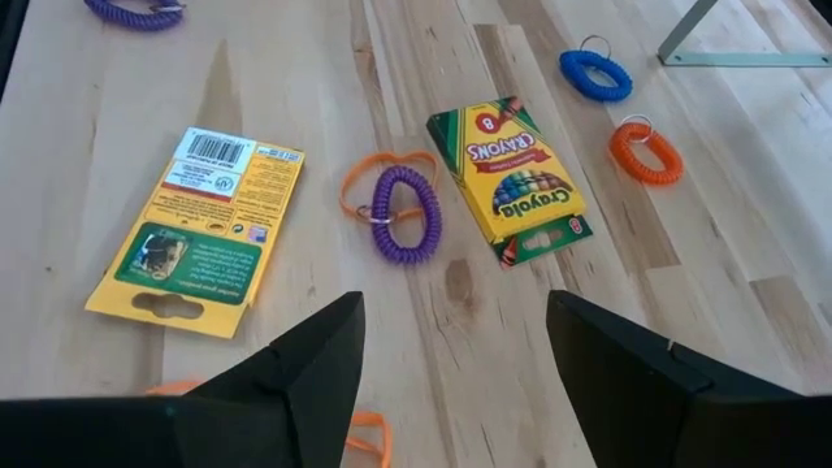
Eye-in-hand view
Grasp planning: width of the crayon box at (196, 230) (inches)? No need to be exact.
3
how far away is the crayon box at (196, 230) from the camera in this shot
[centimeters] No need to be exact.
22
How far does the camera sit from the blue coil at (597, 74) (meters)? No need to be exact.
0.34
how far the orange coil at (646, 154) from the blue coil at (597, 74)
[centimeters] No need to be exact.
8
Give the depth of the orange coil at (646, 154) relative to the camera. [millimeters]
314
